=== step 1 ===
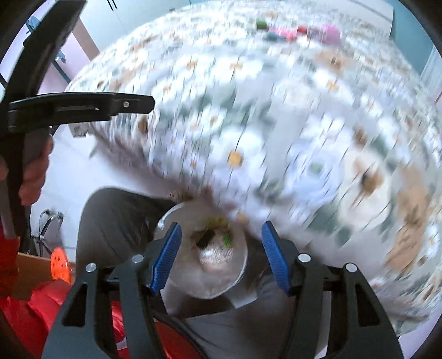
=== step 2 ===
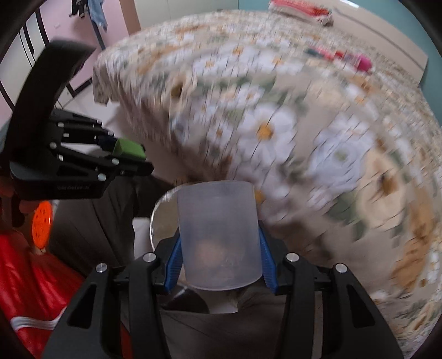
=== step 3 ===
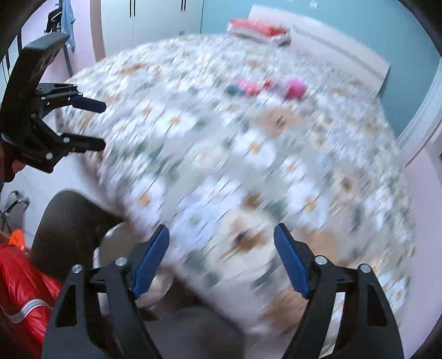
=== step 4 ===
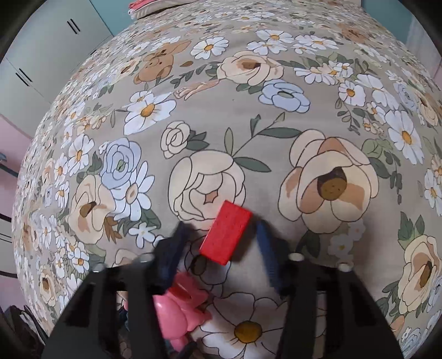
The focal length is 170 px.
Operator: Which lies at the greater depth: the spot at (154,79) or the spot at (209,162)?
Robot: The spot at (154,79).
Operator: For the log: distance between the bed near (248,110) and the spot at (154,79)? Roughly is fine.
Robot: 17 cm.
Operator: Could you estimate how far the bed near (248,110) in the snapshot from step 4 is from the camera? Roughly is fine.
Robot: 14 cm.
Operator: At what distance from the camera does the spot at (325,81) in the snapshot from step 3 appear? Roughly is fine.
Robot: 73 cm.
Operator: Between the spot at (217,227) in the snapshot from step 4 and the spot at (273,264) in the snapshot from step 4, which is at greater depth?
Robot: The spot at (217,227) in the snapshot from step 4.
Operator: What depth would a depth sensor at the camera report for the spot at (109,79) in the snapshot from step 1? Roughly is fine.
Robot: 31 cm.
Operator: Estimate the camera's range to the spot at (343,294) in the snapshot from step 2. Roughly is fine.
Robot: 5 cm.
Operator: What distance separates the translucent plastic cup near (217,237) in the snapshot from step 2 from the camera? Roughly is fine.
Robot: 9 cm.
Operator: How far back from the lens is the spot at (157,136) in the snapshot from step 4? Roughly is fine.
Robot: 16 cm.
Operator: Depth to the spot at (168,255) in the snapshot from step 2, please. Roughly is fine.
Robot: 8 cm.
